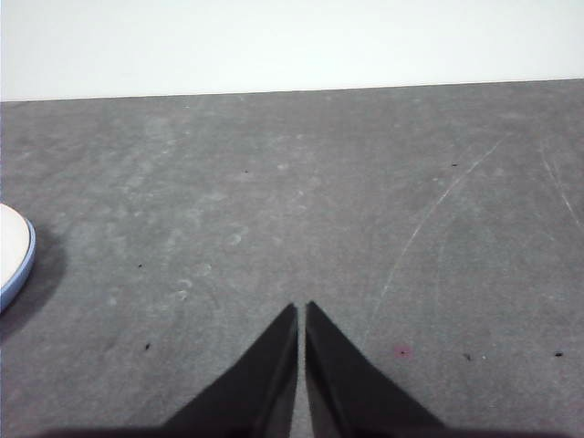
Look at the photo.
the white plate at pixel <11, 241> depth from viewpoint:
32.7 centimetres
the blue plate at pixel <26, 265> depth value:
29.5 centimetres
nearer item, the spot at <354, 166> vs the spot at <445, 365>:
the spot at <445, 365>
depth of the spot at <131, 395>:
23.2 centimetres
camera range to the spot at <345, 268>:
31.4 centimetres
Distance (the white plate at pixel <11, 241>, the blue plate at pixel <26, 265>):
4.9 centimetres
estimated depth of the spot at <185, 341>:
26.2 centimetres
